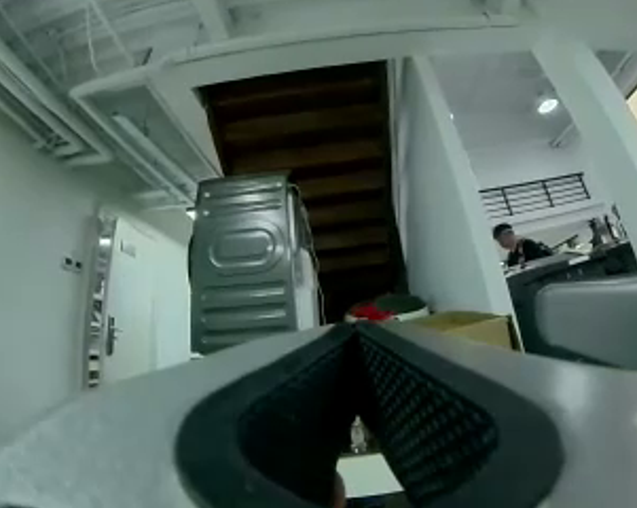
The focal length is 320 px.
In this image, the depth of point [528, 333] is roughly 132 cm.
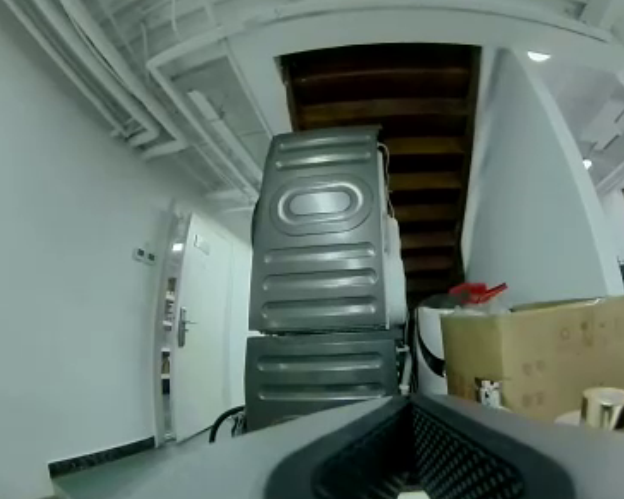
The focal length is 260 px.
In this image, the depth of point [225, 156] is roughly 216 cm.
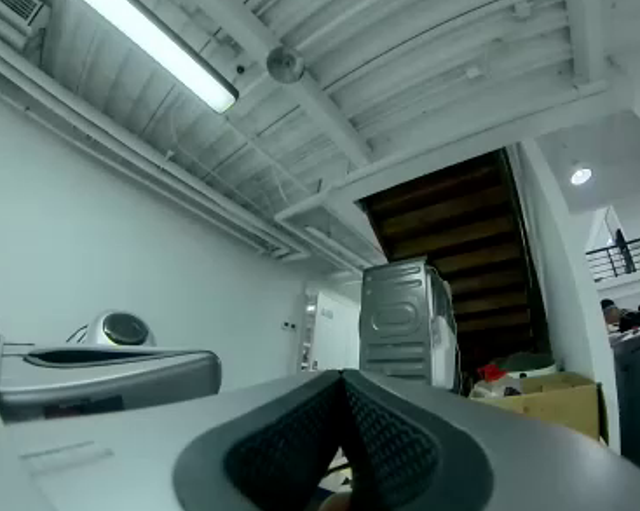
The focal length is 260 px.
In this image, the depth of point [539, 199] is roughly 132 cm.
